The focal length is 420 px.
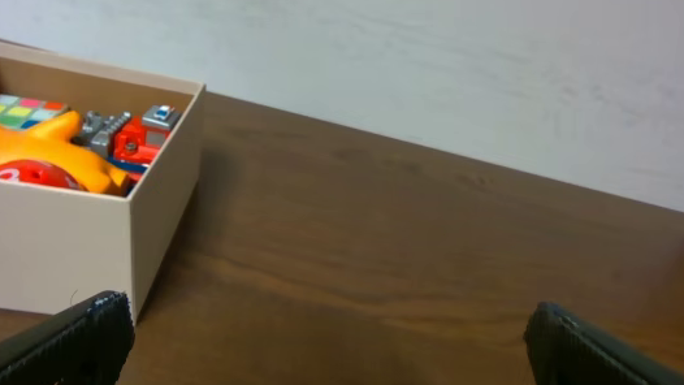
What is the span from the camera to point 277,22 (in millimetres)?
547

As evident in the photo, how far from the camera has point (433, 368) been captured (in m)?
0.300

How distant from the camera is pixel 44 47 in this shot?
0.593 meters

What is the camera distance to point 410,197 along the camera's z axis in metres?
0.492

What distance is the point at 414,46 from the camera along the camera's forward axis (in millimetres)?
548

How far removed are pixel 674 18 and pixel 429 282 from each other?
45.0 cm

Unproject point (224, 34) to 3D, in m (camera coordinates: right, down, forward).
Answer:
(-0.161, -0.216, 0.561)

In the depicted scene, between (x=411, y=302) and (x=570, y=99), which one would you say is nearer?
(x=411, y=302)

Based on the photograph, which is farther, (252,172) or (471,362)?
(252,172)

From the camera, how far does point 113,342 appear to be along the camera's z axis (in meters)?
0.089

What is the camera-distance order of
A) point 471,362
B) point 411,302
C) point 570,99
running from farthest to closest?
point 570,99 → point 411,302 → point 471,362

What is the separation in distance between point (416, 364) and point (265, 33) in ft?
1.472

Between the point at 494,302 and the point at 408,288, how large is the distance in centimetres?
7.9

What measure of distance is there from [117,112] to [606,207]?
62.2cm

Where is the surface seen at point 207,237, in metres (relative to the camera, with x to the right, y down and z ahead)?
(-0.114, 0.038, 0.353)

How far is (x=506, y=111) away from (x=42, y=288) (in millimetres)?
555

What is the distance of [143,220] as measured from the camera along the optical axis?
0.246 m

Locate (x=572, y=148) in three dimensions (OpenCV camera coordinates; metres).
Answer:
(0.327, -0.062, 0.606)

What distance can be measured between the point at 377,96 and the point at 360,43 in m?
0.078

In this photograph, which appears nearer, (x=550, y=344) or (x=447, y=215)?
(x=550, y=344)

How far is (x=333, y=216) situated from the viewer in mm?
422

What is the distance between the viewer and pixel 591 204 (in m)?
0.594

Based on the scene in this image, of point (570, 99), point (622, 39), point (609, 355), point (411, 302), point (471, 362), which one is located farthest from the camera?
point (570, 99)
